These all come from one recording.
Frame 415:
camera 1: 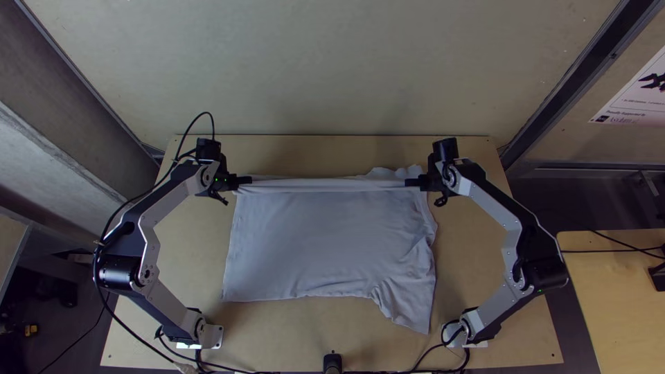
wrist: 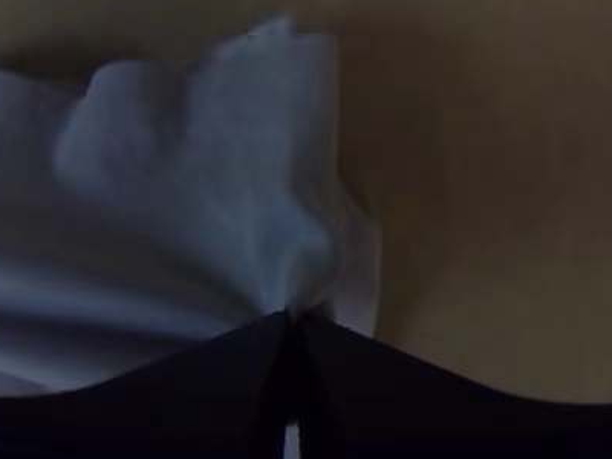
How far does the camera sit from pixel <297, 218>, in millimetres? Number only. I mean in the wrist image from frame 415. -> 134
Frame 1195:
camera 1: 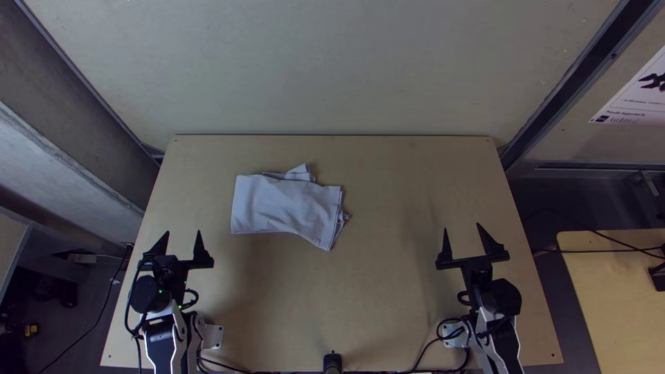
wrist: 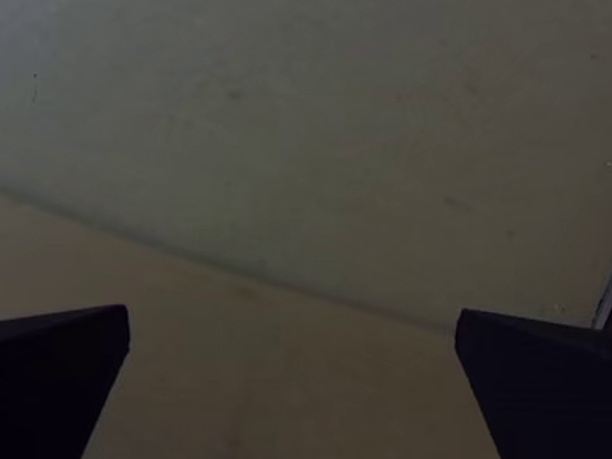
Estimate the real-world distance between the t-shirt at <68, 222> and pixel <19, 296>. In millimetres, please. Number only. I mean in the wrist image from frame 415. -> 29
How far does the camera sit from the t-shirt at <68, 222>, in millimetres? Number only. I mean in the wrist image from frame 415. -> 151
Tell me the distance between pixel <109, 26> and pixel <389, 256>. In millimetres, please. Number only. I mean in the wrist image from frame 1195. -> 408
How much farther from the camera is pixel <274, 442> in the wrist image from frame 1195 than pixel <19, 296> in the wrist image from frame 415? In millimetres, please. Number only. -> 165
